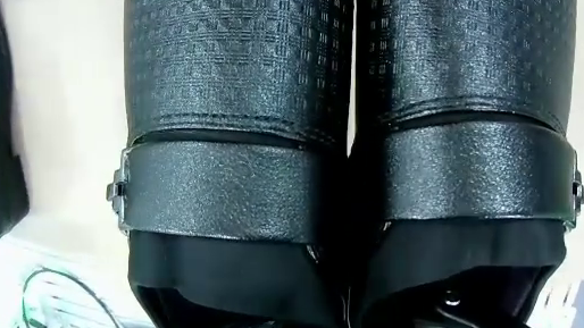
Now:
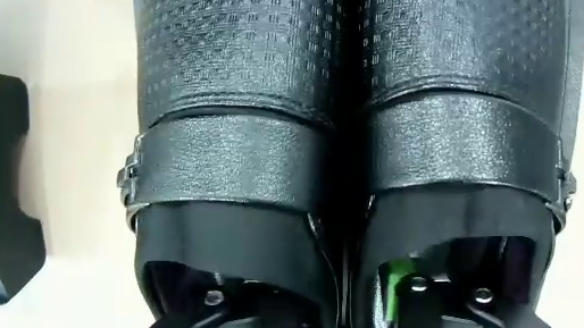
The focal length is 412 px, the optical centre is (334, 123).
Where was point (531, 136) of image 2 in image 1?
on the gripper
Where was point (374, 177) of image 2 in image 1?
on the gripper
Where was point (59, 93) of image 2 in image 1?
out of view
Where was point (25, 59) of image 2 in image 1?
out of view
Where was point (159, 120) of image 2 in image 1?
on the gripper
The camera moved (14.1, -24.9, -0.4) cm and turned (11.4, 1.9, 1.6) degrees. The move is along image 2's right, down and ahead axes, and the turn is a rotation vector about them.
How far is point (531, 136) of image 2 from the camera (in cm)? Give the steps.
In image 1: it moves with the camera, so can't triangulate
Depth ≈ 9.3 cm
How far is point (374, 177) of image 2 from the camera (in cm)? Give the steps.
In image 1: it moves with the camera, so can't triangulate
Depth ≈ 10.0 cm
